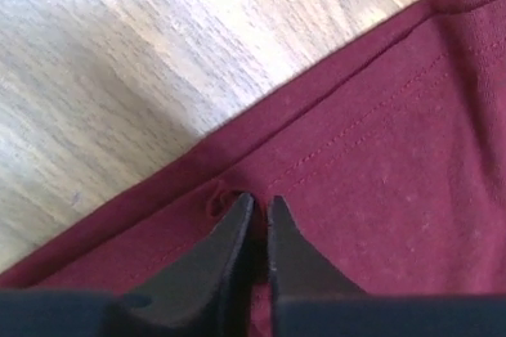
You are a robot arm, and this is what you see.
fingertip-to-maroon cloth at (493, 144) lateral offset: Right 8.8 cm.
the maroon cloth at (493, 144) forward offset from the gripper tips along the gripper's pointing direction: 4.2 cm.
